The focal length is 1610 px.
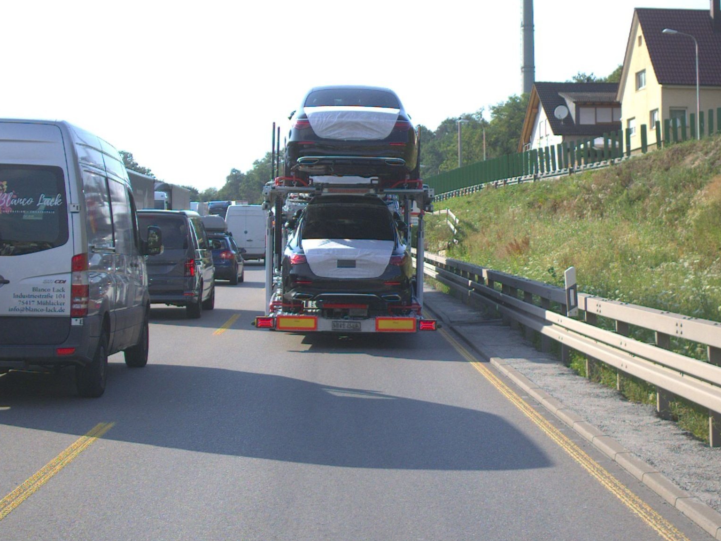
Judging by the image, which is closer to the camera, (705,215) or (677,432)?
(677,432)

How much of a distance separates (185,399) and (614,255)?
27.6 metres

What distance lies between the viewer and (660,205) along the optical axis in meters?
55.8

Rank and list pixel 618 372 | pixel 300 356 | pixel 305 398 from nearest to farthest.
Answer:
pixel 305 398
pixel 618 372
pixel 300 356

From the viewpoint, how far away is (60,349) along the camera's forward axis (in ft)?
45.8

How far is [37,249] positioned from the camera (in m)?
14.0

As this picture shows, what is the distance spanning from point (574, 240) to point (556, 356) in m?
26.0

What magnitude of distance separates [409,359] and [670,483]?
431 inches

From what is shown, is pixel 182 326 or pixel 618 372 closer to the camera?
pixel 618 372

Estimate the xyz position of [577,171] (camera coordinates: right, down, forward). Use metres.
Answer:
(10.17, -4.60, 75.48)

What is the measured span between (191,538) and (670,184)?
50.8 meters

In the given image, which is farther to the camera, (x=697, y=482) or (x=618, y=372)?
(x=618, y=372)

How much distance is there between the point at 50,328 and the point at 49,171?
136cm

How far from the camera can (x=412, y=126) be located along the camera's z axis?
21.8 metres

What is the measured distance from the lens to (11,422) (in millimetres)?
13439

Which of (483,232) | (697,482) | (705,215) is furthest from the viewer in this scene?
(483,232)

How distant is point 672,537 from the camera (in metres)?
8.59

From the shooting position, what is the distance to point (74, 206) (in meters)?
14.1

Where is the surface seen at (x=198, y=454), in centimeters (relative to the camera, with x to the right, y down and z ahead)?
(-118, 133, 1172)

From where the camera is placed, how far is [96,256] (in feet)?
47.4

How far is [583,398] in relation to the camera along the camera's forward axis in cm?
1559

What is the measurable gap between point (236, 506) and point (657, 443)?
3.95m

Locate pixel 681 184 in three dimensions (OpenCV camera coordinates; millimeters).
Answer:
(10811, -2872, 54226)
